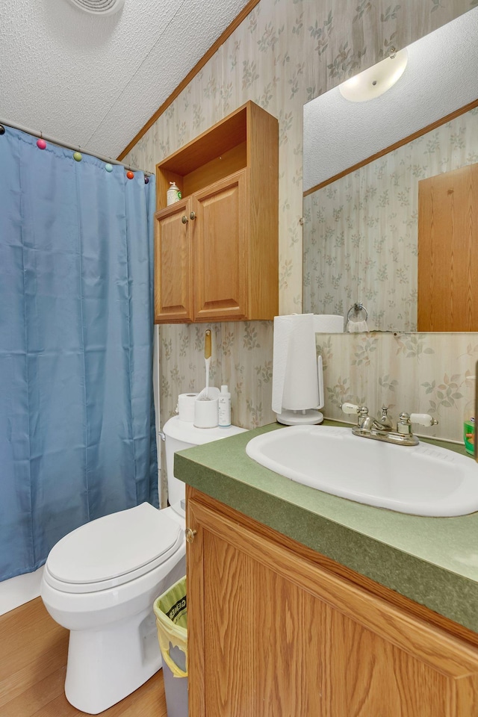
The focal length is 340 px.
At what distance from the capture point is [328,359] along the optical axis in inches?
46.0

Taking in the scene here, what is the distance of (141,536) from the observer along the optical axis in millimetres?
1216

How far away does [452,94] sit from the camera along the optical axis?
897 millimetres

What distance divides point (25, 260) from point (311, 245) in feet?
3.87

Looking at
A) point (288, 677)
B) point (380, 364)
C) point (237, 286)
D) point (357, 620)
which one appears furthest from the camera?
point (237, 286)

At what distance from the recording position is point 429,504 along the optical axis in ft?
1.82

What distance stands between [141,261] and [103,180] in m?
0.41

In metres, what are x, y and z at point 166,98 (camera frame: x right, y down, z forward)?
(-0.39, -1.38, 1.80)

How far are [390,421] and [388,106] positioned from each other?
0.94 meters

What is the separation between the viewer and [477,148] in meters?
0.85

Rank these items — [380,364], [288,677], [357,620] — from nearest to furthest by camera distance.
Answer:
[357,620]
[288,677]
[380,364]

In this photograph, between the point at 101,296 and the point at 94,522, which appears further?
the point at 101,296

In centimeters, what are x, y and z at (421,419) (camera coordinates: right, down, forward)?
(47, 16, 86)

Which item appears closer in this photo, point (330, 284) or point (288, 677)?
point (288, 677)

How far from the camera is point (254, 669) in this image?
679 mm

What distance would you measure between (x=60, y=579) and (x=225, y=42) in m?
2.16

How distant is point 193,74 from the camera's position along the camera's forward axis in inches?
64.6

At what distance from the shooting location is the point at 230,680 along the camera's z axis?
0.74 m

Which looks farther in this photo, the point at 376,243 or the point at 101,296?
the point at 101,296

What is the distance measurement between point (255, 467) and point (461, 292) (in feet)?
2.30

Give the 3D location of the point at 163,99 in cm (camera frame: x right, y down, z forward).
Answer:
(-40, -138, 181)

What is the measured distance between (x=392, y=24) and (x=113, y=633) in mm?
2063

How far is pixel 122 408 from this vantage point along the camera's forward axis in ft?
5.67
